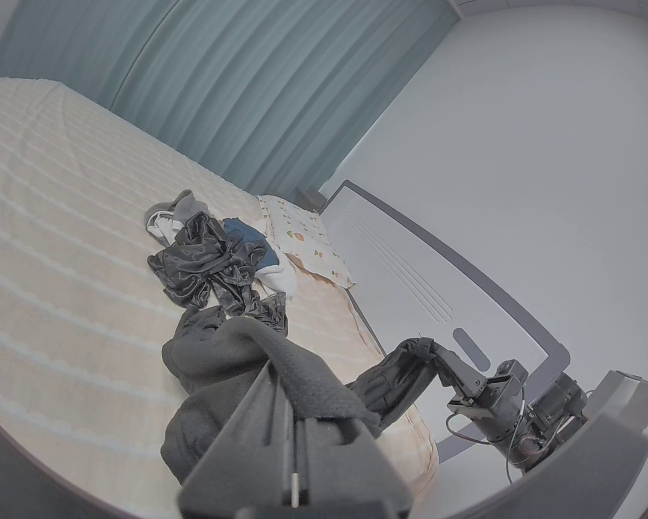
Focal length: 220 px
nearer the camera? the spot at pixel <322, 338> or the spot at pixel <466, 232>
1: the spot at pixel <322, 338> 2: the spot at pixel <466, 232>

1

Find the distance between the spot at pixel <326, 175> and the camera.
1: 116.5 inches 2: 69.8 inches

2

Could you estimate how far the spot at pixel <343, 265> is from the camera?
1: 86.2 inches 2: 21.5 inches 3: 43.1 inches 4: 172.3 inches

3

